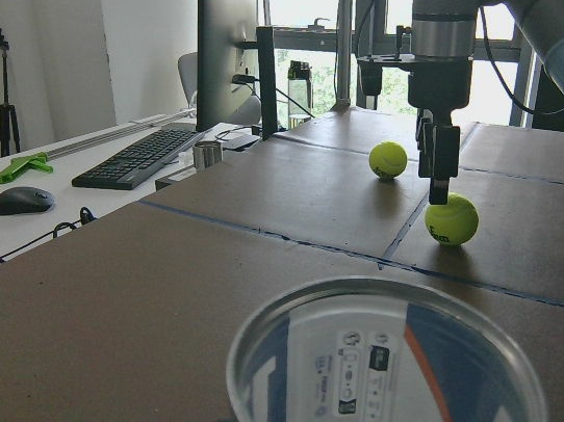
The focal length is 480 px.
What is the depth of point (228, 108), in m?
1.168
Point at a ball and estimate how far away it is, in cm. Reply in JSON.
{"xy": [452, 223], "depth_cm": 59.9}
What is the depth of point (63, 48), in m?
2.228
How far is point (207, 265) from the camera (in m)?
0.573
